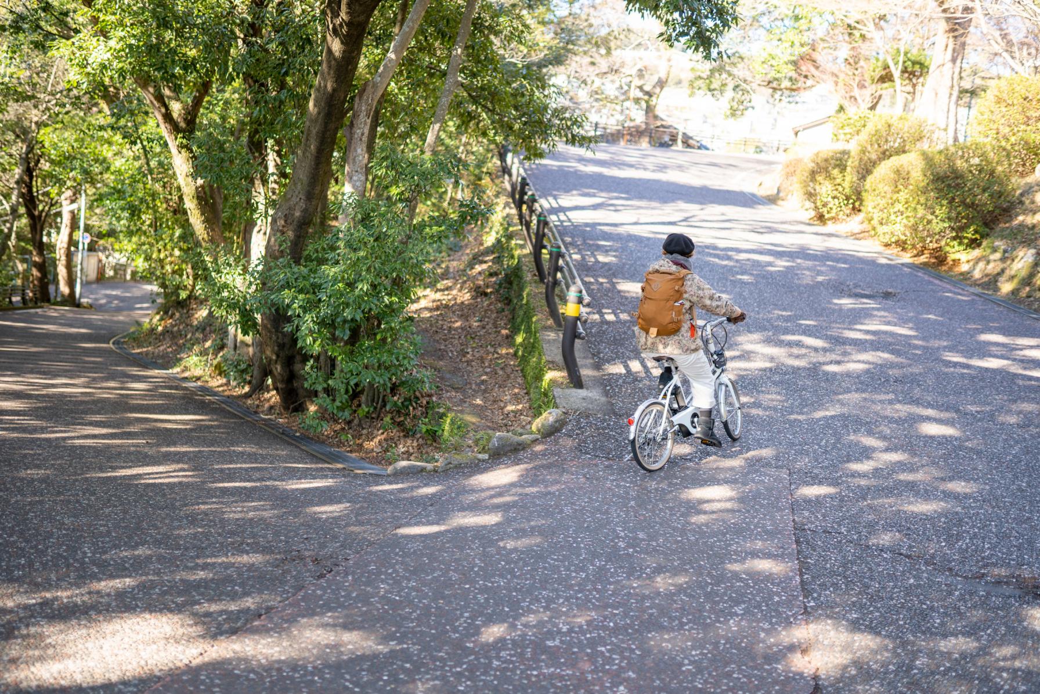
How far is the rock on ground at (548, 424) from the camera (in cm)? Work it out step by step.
Edges: (534, 433), (563, 412)
Actual size ~ 35.4 cm
Size in the image = sqrt((563 - 534)**2 + (433 - 412)**2) = 36 px
Focal length ~ 780 px
Distance = focal length * actual size / size in the image = 780 * 35.4 / 36 = 767.0 cm
